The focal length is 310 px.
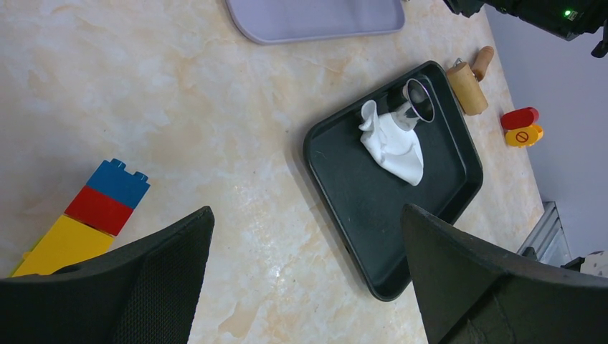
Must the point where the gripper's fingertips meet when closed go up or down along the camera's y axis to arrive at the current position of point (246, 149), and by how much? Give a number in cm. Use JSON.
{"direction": "up", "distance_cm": 4.3}

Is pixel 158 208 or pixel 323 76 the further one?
pixel 323 76

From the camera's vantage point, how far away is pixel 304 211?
13.91 inches

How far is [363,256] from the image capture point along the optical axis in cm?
39.6

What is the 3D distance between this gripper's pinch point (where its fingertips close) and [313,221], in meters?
0.214

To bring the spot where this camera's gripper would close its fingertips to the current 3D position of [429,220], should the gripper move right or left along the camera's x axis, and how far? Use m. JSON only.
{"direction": "right", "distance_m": 0.048}

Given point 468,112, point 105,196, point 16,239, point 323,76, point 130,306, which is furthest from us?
point 468,112

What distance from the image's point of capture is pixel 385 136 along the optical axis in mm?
429

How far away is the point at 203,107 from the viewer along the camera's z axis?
0.987 feet

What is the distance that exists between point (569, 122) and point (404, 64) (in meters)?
0.518

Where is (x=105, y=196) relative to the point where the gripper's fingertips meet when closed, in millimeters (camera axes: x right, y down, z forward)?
(-127, -4, 43)

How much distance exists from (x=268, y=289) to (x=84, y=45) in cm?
27.2

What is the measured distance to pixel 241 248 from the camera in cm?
30.5

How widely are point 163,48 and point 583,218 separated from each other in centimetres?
99.3

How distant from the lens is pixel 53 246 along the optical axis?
175 millimetres

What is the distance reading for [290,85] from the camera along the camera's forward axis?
0.365 metres

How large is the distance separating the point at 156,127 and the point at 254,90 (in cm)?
10.9

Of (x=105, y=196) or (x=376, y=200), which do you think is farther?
(x=376, y=200)

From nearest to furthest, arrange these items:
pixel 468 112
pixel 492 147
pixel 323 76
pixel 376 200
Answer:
pixel 323 76 < pixel 376 200 < pixel 468 112 < pixel 492 147

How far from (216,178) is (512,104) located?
29.27 inches

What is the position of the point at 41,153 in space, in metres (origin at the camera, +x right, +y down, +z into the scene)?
(-0.197, -0.014, 0.226)

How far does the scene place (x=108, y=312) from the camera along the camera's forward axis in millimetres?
69

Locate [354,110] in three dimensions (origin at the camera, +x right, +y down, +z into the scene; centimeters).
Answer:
(5.8, -7.9, 39.5)

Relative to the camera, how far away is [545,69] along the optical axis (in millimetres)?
723

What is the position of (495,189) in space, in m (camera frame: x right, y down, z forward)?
(0.383, 0.036, 0.631)

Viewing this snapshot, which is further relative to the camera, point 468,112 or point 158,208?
point 468,112

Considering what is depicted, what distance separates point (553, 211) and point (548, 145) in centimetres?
17.3
